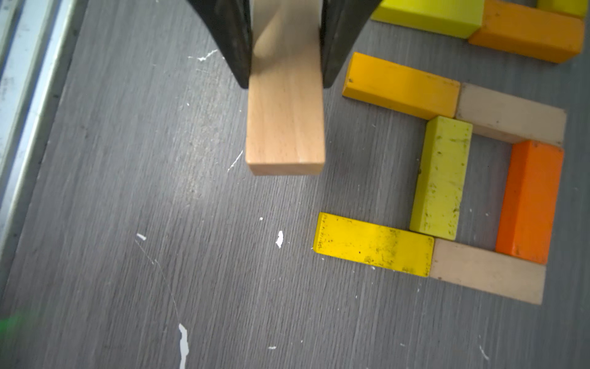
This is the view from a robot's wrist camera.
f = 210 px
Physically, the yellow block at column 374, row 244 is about 9 cm in length.
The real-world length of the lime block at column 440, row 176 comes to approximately 9 cm.
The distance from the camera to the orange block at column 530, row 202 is 16 cm.
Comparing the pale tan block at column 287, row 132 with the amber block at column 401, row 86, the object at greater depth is the amber block.
